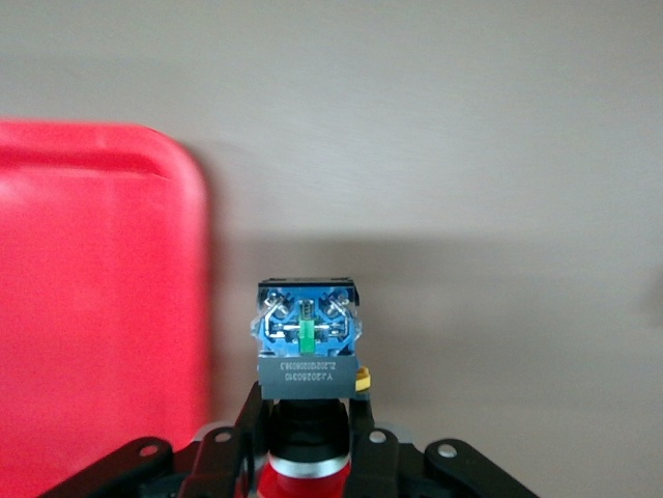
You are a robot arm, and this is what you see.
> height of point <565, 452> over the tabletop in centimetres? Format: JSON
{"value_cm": 0.0}
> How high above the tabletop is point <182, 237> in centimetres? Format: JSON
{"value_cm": 2.8}
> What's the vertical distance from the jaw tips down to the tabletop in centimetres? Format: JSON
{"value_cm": 8.3}
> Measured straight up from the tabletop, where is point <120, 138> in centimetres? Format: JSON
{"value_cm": 2.7}
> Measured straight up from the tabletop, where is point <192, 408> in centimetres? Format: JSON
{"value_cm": 2.7}
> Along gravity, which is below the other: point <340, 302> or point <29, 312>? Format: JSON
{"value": "point <29, 312>"}
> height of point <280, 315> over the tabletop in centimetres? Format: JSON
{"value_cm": 11.0}
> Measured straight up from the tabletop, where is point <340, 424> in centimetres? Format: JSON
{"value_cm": 10.9}
